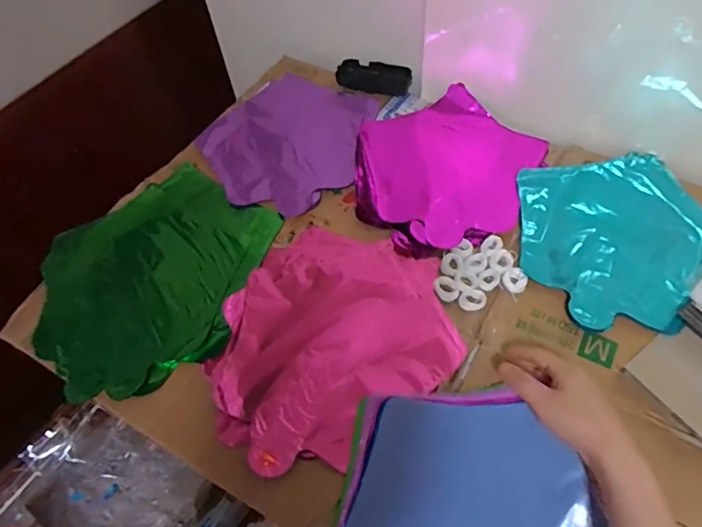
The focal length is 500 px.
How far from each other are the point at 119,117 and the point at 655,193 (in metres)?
0.923

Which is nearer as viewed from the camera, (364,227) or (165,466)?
(364,227)

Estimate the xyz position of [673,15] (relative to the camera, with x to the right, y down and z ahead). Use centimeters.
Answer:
(36.0, -27.7, 56.4)

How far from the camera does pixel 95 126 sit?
0.957 meters

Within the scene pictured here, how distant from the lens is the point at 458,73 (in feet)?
2.293

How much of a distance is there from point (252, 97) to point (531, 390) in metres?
0.577

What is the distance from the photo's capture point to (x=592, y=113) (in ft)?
2.149

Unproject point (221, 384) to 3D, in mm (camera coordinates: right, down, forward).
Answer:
(-130, 121, 508)

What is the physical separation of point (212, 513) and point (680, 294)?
3.092ft

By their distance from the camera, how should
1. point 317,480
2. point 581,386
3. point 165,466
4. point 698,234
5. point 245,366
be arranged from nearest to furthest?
point 581,386 < point 317,480 < point 245,366 < point 698,234 < point 165,466

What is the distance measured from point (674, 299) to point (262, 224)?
18.55 inches

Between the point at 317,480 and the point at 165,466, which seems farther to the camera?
the point at 165,466

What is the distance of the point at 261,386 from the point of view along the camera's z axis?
1.652 ft

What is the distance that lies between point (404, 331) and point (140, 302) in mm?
301

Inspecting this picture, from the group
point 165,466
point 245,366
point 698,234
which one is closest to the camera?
point 245,366

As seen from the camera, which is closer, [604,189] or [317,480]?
[317,480]

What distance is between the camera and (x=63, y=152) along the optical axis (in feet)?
3.077

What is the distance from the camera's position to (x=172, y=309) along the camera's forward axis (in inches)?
22.23

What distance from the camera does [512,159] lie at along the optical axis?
649mm

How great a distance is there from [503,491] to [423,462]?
71mm

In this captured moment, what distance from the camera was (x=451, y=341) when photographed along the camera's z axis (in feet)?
1.705

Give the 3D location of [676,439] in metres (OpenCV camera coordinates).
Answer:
(0.297, 0.161, 0.461)

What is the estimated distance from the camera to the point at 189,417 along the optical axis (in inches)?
20.03
